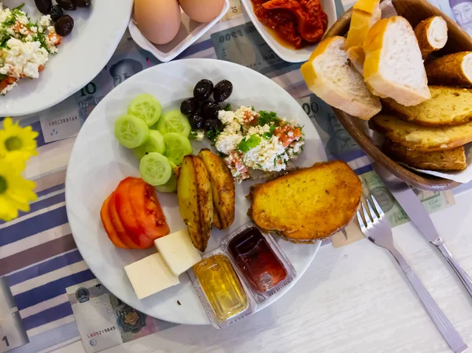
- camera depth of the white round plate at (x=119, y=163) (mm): 542
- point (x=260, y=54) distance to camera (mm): 591
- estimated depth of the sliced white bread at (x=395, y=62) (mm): 490
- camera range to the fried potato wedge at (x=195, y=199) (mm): 501
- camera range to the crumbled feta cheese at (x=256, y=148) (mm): 521
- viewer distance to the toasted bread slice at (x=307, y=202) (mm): 539
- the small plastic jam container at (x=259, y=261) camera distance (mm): 538
